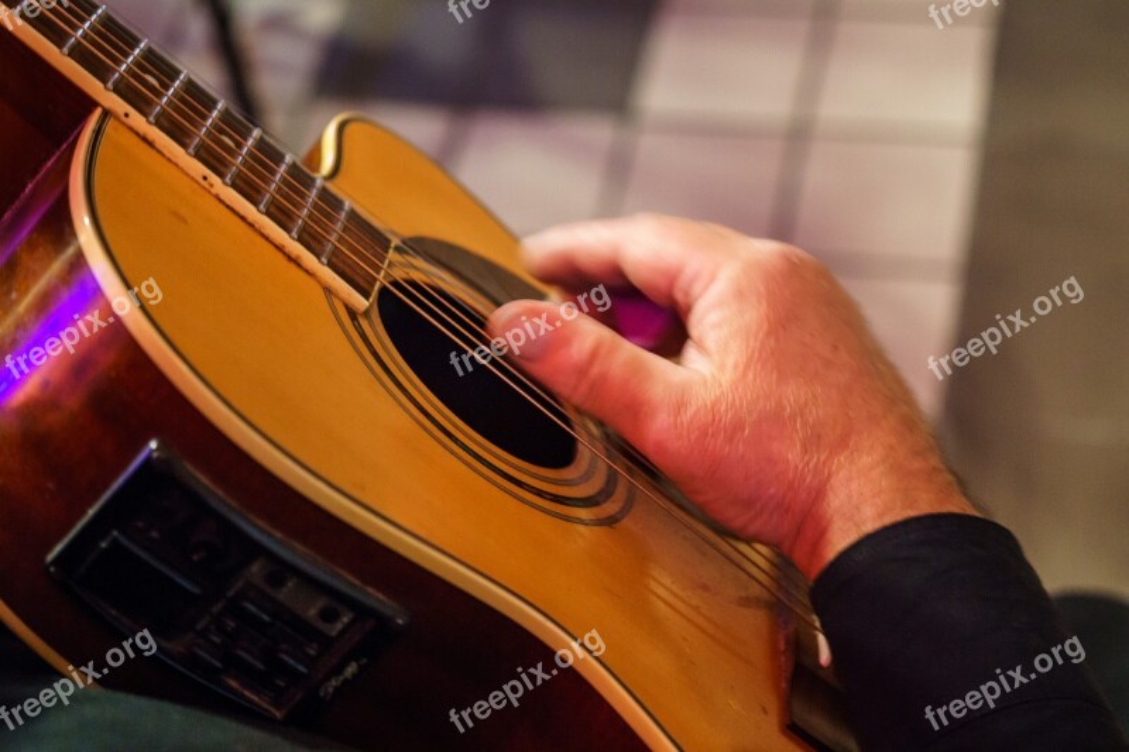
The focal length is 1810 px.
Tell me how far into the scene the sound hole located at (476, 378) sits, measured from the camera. It's about 23.8 inches away.
